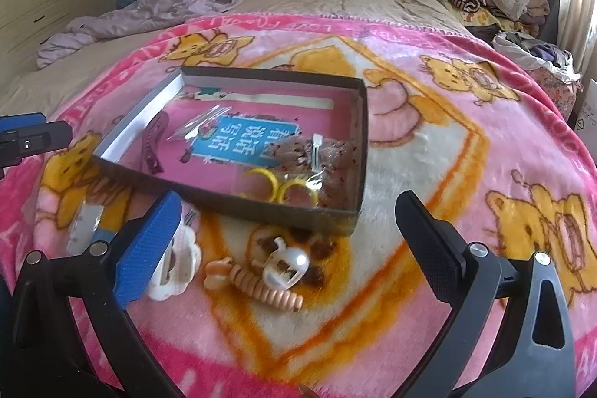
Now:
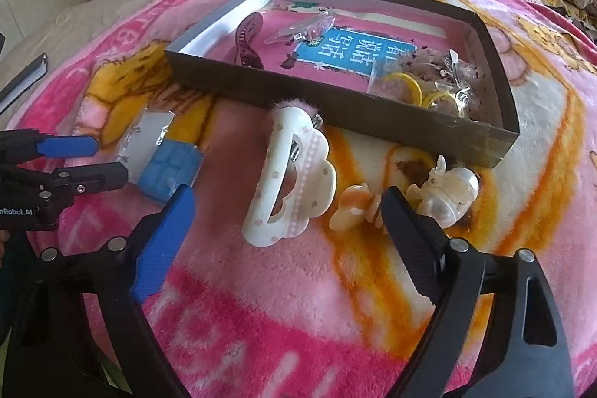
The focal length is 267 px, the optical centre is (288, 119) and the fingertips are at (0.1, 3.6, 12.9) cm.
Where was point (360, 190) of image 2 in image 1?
[219, 264]
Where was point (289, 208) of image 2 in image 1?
[172, 276]
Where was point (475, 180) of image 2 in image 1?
[303, 258]
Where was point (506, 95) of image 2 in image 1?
[362, 171]
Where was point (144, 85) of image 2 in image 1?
[83, 177]
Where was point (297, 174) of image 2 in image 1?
[175, 254]
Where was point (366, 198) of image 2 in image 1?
[226, 268]
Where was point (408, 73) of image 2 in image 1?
[269, 166]
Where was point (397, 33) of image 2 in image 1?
[283, 113]
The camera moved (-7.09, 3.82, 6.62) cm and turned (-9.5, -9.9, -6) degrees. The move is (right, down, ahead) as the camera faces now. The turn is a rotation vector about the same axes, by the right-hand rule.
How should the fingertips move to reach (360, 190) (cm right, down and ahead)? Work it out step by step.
Match in image 1: (219, 264)
Lens distortion: too large to triangulate
Depth by eye ≈ 14.4 cm
Right of the camera ≈ 4.1 cm
Down from the camera ≈ 4.0 cm
From the fingertips = (right, down, depth) − fingertips = (4.1, 4.0, 14.4) − (0.1, 3.6, 12.9) = (4.0, 0.4, 1.5) cm
If I closed now, would that point be between the fingertips? maybe
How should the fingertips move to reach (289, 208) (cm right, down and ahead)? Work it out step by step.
Match in image 1: (172, 276)
Lens distortion: too large to triangulate
Depth by eye ≈ 13.3 cm
Right of the camera ≈ 0.1 cm
Down from the camera ≈ 4.6 cm
From the fingertips = (right, down, depth) − fingertips = (0.1, 4.6, 13.3) − (0.1, 3.6, 12.9) = (0.0, 1.0, 0.4) cm
If I closed now, would that point be between the fingertips? maybe
